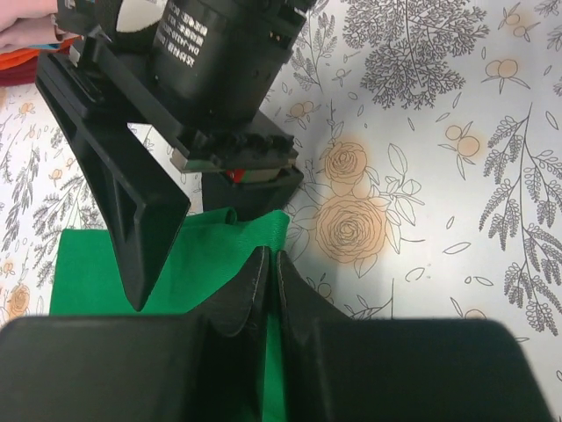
1. how far between point (452, 241) and point (69, 90)
Give it in cm. Roughly is fine.
approx. 19 cm
2. Based on this photo, what's the distance between point (187, 63) and point (335, 191) in cm? Roughly is fine.
approx. 11 cm
3. dist point (347, 200) to point (187, 131) in cm? Roughly is fine.
approx. 11 cm
4. Is it point (452, 241) or point (69, 90) that's closer to the camera?
point (69, 90)
